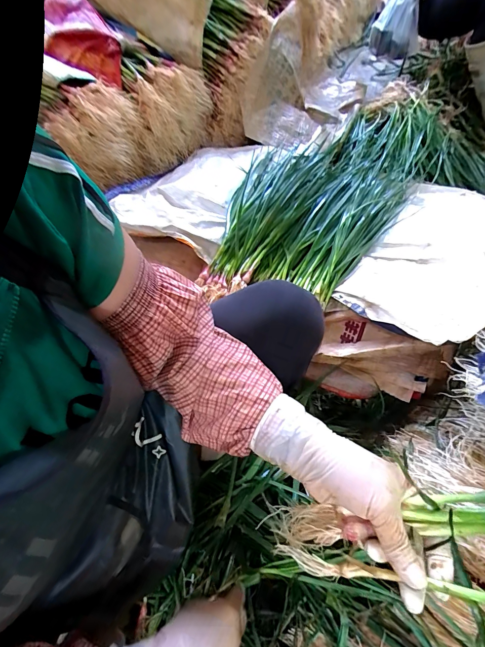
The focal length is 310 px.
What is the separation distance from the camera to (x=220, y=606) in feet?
1.153

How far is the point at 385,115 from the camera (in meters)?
1.028

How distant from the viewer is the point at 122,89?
928 mm

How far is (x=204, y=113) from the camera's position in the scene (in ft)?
3.295

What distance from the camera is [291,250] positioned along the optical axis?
30.14 inches

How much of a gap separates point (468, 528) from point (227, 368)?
25.0cm

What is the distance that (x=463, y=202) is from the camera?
2.614 ft

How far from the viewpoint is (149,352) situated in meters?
0.308

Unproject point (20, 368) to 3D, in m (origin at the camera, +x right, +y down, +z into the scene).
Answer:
(-0.136, 0.028, 0.192)

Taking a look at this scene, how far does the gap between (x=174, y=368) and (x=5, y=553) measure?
7.17 inches

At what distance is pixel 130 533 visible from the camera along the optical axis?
36.9 cm

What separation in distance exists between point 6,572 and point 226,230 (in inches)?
28.17

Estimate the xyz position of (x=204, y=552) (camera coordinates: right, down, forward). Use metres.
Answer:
(-0.064, 0.393, 0.519)

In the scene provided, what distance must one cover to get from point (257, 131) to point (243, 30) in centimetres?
26.8

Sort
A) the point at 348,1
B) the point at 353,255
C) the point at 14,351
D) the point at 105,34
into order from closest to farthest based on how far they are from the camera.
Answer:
the point at 14,351 → the point at 353,255 → the point at 105,34 → the point at 348,1

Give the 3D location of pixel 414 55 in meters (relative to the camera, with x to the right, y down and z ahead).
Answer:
(0.683, -1.052, 1.281)

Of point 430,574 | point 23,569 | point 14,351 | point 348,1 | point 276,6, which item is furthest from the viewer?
point 348,1

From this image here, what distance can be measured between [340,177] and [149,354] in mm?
791

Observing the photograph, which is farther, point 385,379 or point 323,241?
point 323,241

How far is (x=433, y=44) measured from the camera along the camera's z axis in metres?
1.249

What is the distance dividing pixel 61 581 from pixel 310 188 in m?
0.890

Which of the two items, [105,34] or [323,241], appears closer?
[323,241]

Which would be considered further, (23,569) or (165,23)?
(165,23)
